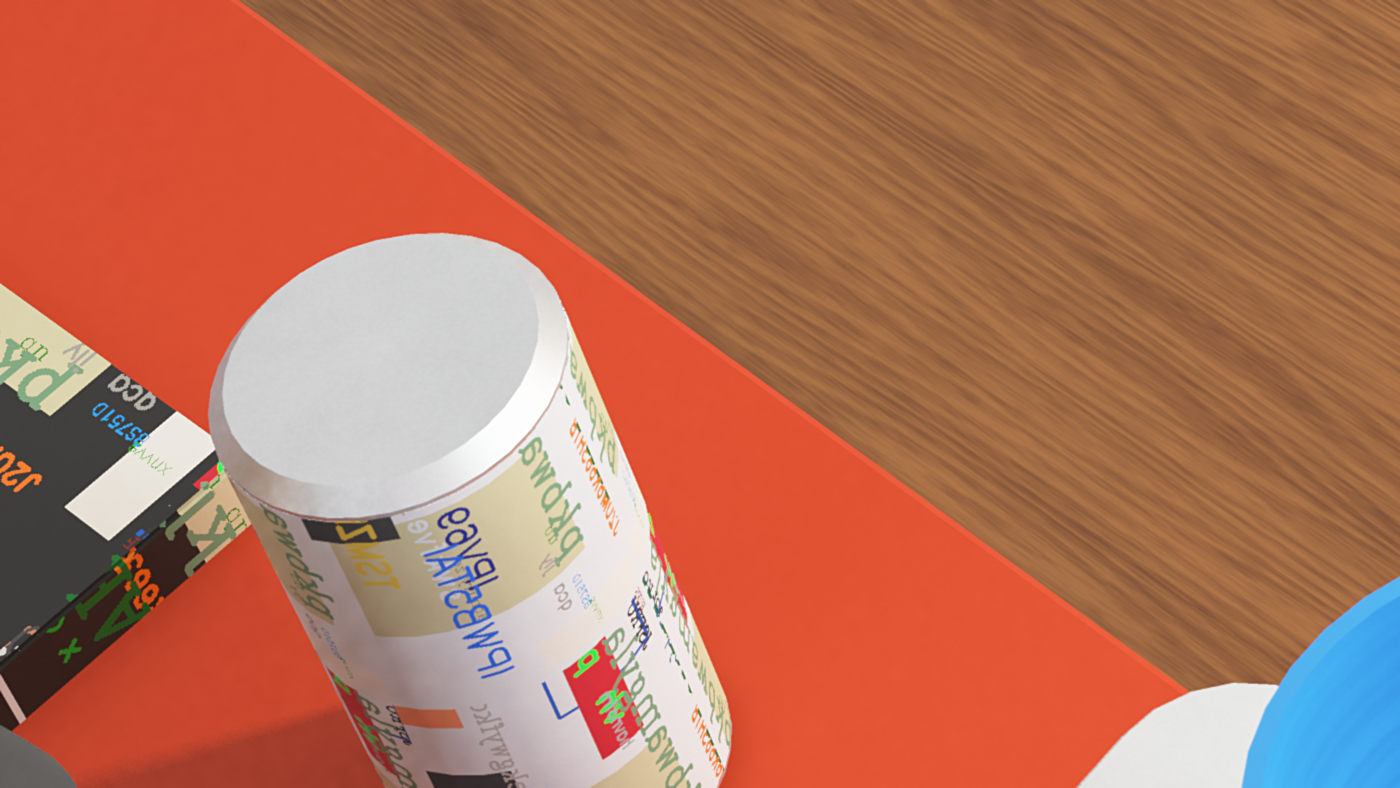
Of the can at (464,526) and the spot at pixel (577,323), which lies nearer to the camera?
The can at (464,526)
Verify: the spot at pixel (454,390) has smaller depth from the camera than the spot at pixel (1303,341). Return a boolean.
True
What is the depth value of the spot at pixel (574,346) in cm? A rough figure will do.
89 centimeters
